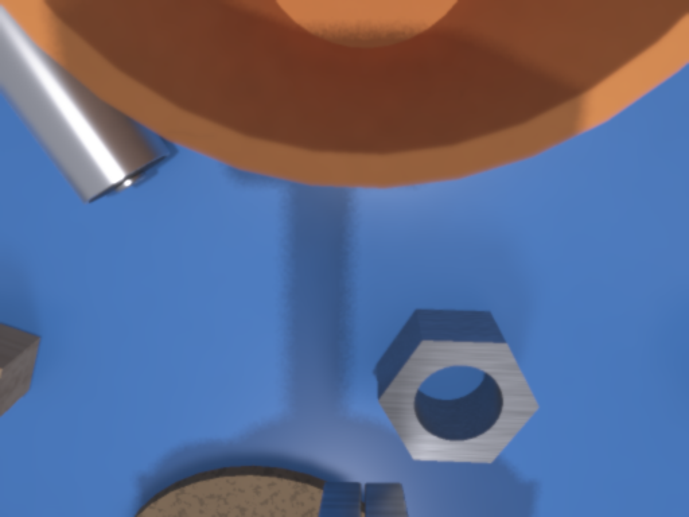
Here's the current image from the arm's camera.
Q1. Looking at this photo, is the battery near (73,120) farther from the camera than the nut near (467,415)? Answer yes or no.
A1. no

Q2. Now determine: point (503,228) or point (211,462), which is farther from the camera?
A2. point (211,462)

Q3. Need depth of point (187,225) from the camera. In cm, please.
A3. 13.1

Q4. Camera distance of point (591,384), in cm?
A4. 14.1

